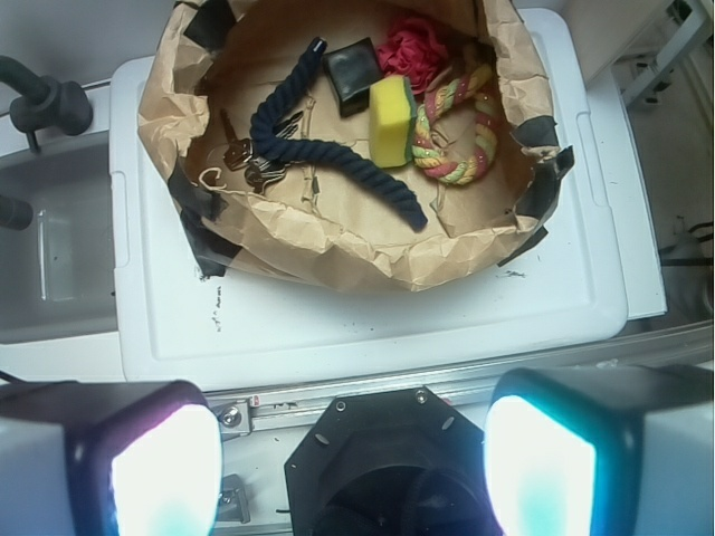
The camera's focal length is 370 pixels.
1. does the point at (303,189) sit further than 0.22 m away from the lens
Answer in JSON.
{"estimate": true}
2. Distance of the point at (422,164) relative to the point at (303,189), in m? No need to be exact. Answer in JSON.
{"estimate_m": 0.10}
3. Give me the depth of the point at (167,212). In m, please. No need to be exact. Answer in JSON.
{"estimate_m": 0.32}
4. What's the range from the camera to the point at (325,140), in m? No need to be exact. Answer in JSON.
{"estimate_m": 0.31}
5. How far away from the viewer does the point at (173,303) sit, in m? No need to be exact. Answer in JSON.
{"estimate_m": 0.31}
